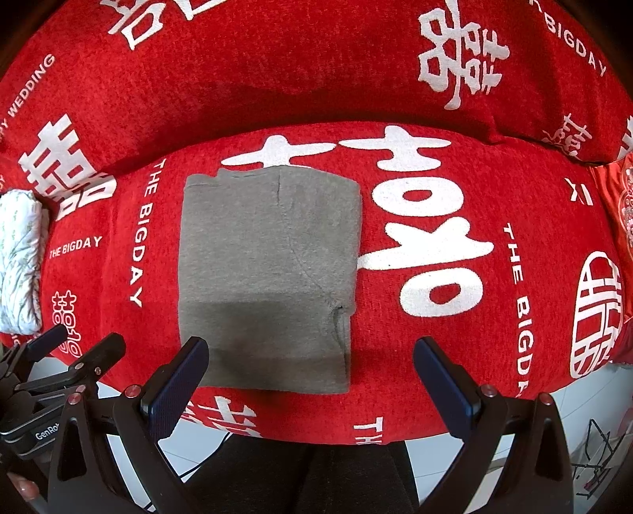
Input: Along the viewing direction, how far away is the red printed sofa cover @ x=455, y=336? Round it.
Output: approximately 25 centimetres
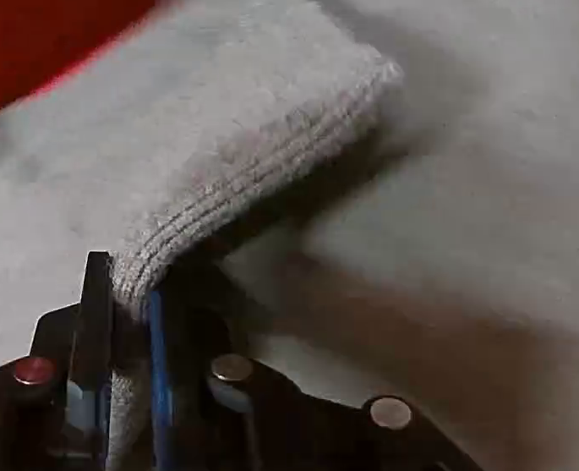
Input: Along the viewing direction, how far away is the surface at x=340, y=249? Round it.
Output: approximately 14 centimetres
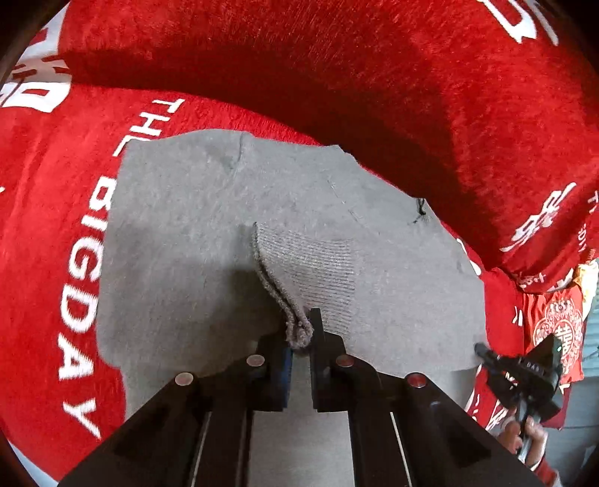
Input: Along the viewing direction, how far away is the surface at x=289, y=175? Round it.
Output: approximately 18 centimetres
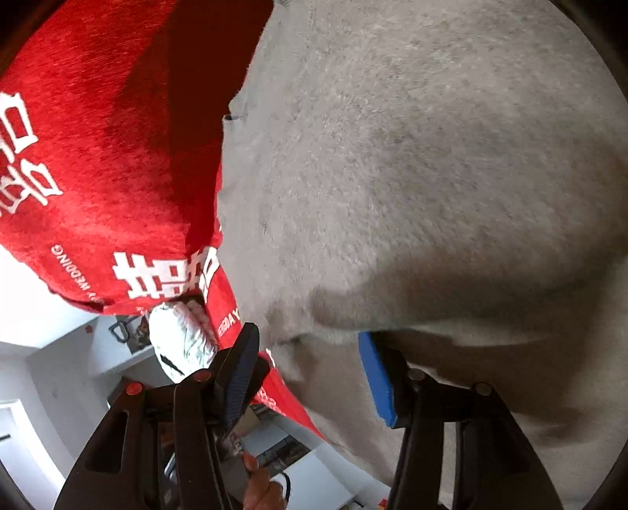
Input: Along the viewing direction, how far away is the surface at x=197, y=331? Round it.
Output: approximately 73 centimetres
